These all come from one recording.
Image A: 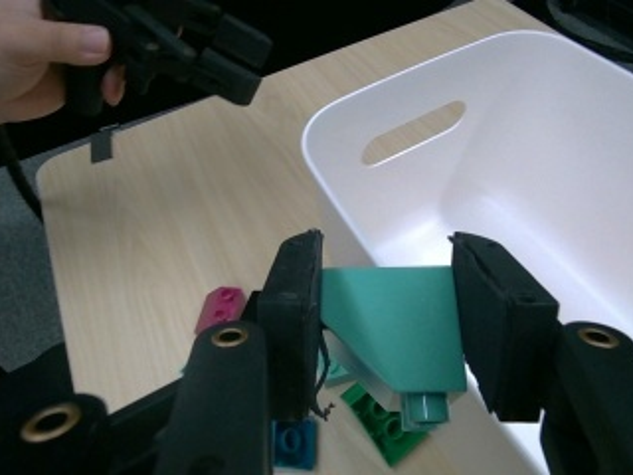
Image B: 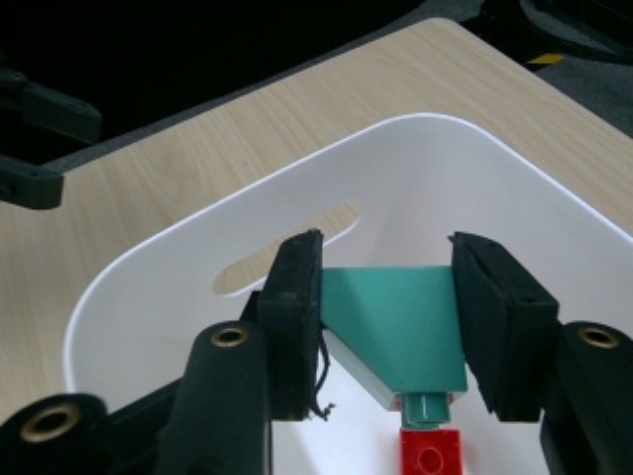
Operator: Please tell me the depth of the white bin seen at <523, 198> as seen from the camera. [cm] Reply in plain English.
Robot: It's about 17.4 cm away.
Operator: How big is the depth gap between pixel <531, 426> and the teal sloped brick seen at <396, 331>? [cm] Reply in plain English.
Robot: Pixel <531, 426> is 14.1 cm farther back.
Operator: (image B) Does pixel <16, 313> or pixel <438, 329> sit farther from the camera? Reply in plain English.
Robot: Pixel <16, 313> is more distant.
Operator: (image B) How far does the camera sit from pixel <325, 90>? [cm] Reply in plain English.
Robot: I'd estimate 44.0 cm.
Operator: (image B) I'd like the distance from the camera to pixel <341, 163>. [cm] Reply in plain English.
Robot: Around 19.0 cm.
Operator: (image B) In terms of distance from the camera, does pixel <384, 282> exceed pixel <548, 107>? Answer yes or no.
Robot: No.
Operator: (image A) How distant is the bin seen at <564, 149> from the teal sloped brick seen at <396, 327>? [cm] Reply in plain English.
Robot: My estimate is 25.0 cm.
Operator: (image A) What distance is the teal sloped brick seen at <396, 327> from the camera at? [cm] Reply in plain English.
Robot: It's about 9.3 cm away.
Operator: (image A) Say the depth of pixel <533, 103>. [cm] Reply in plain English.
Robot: About 27.9 cm from the camera.
